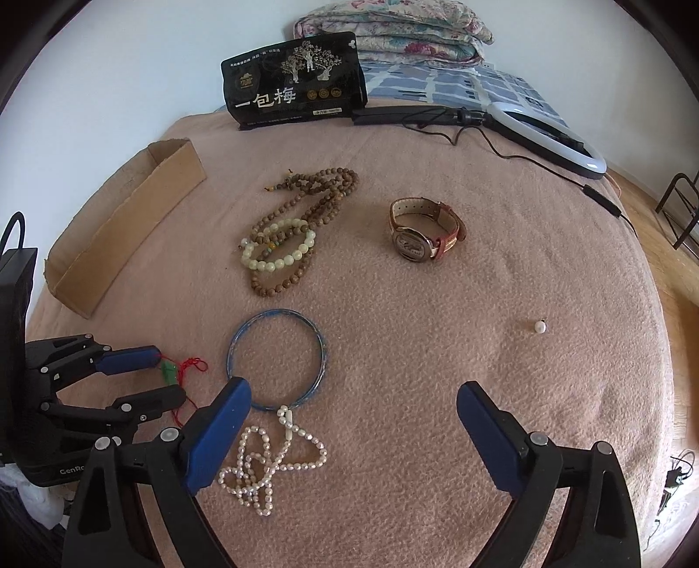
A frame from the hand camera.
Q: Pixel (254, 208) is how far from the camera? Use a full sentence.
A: From where the picture was taken, pixel (254, 208) is about 249 mm away.
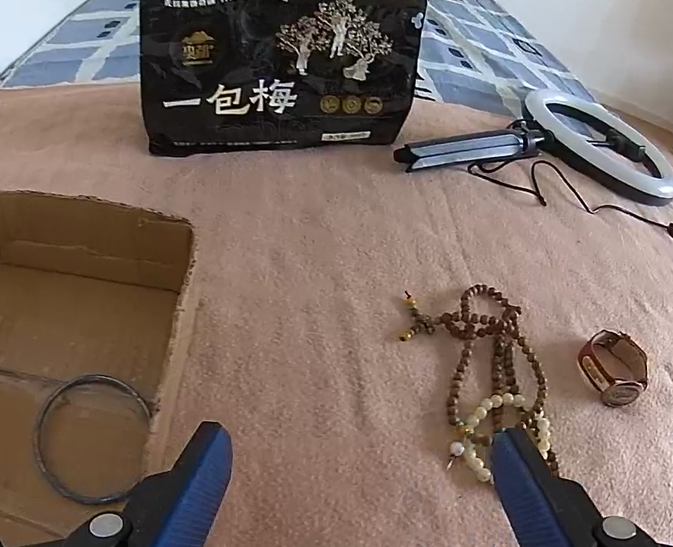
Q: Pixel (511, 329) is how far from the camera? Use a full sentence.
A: From where the picture was taken, pixel (511, 329) is about 297 mm away.
